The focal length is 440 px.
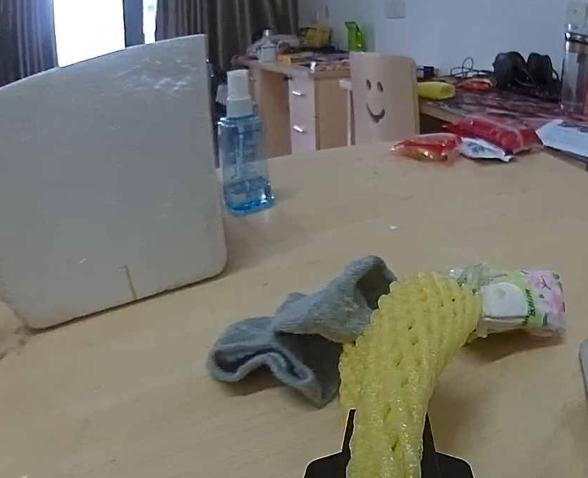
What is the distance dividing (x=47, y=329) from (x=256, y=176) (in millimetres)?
218

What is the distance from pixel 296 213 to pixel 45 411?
0.262m

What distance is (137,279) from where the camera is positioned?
0.913 feet

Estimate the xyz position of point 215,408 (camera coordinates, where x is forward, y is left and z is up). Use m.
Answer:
(0.196, 0.040, -0.079)

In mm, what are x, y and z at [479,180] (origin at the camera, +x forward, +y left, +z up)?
(446, -199, 69)

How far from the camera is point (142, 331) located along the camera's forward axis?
0.846ft

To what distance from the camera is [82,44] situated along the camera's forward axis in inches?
120.35

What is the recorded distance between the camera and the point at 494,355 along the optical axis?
0.206 m

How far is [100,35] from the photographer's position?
10.113 ft

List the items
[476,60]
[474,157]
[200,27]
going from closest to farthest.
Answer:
[474,157] < [476,60] < [200,27]

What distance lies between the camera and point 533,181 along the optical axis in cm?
44.4

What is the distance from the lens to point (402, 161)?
508 mm

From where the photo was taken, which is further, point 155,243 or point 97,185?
point 155,243

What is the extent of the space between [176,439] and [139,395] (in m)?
0.040

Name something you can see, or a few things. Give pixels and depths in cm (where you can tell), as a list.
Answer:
- round wooden table [99,453]: 17.5 cm
- yellow foam net sleeve [405,355]
- white foam box [86,185]: 24.2 cm
- blue spray bottle [241,156]: 37.9 cm
- grey sock [290,336]: 19.9 cm
- flowered tissue pack [517,302]: 19.5 cm

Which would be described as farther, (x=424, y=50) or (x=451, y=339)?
(x=424, y=50)

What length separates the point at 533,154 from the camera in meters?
0.543

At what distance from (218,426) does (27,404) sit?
0.126 metres
